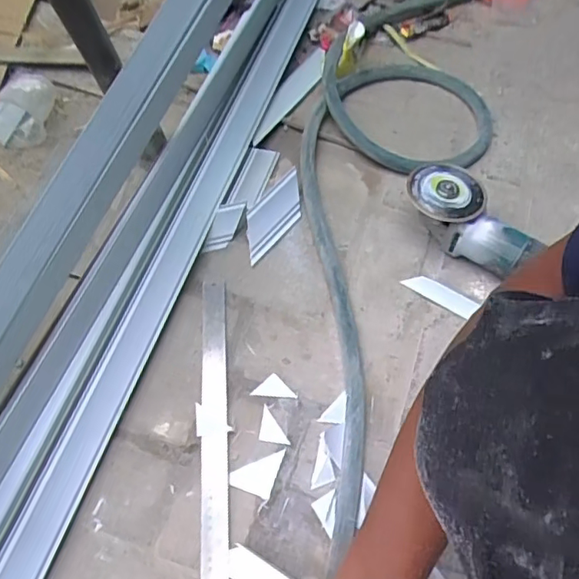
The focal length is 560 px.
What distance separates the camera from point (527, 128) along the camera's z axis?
0.95 m

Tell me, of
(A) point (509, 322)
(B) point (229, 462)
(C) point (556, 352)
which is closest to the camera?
(C) point (556, 352)

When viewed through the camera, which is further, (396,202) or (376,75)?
(376,75)

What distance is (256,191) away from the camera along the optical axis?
79.4 cm

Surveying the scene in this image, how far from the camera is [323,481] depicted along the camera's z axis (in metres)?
0.62

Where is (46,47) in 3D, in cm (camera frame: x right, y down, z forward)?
(-40.4, -40.3, 92.8)

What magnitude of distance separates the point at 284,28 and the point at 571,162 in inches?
21.10

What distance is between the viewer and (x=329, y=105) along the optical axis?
868 millimetres

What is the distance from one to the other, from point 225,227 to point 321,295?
165 mm

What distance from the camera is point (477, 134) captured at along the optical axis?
0.87m

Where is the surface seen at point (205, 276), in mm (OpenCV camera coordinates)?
(-113, -18, 752)

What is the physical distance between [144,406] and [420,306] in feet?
1.22

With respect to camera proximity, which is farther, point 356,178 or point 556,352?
point 356,178

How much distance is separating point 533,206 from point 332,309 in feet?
1.19

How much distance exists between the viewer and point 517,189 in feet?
2.77

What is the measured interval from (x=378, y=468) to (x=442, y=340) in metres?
0.18

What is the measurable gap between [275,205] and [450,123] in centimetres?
33.6

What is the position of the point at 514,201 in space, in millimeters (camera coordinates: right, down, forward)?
(336, -131, 834)

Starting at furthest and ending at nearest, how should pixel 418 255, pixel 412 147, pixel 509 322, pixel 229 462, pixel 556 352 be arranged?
1. pixel 412 147
2. pixel 418 255
3. pixel 229 462
4. pixel 509 322
5. pixel 556 352

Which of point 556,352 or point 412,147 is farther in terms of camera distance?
point 412,147

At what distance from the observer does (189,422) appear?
64.7 centimetres

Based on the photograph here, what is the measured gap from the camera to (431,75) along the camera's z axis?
3.075 ft

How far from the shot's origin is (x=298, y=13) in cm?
101.2
